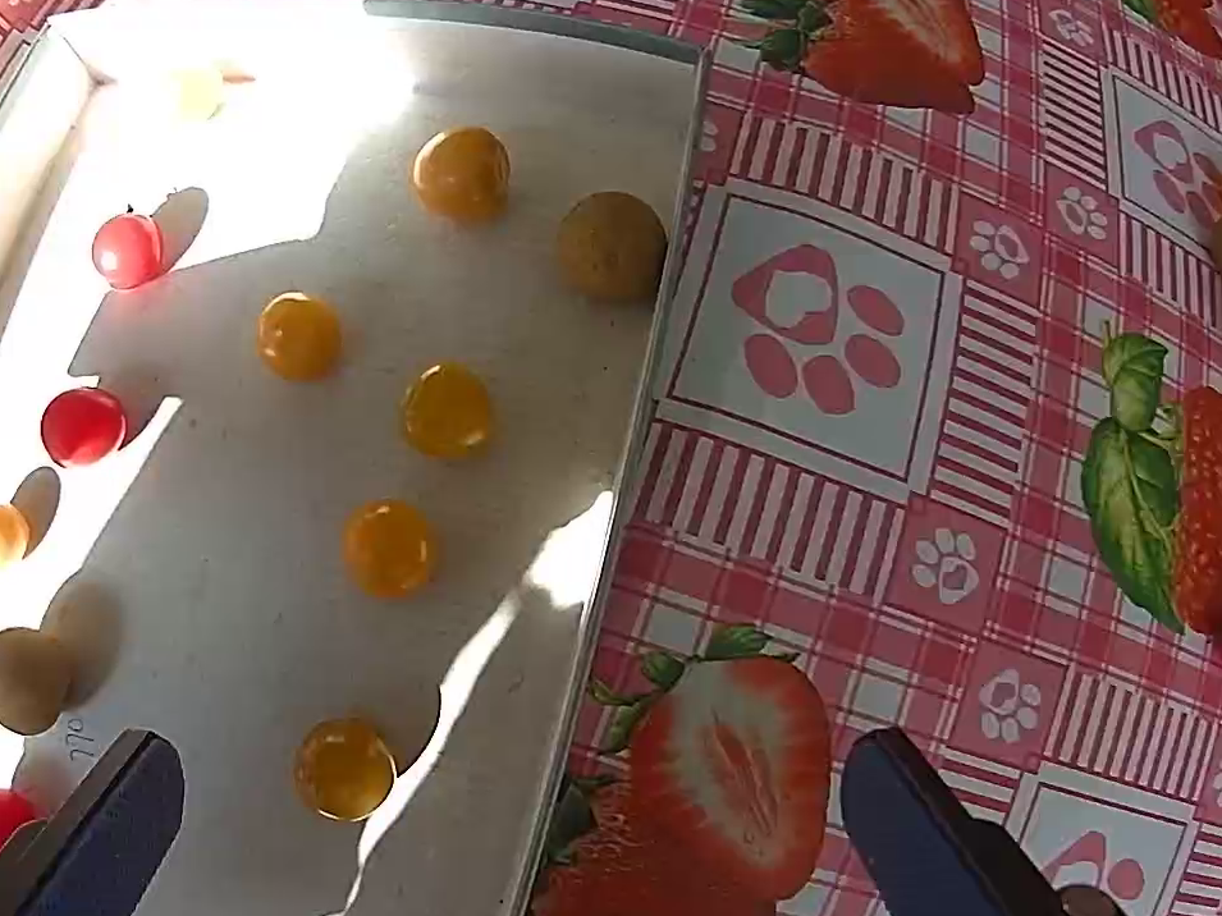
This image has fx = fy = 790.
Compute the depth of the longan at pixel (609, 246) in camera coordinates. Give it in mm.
174 millimetres
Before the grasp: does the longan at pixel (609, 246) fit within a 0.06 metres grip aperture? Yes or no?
yes
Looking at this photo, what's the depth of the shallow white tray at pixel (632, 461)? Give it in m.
0.153 metres
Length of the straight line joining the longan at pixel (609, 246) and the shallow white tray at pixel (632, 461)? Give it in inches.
2.2 inches
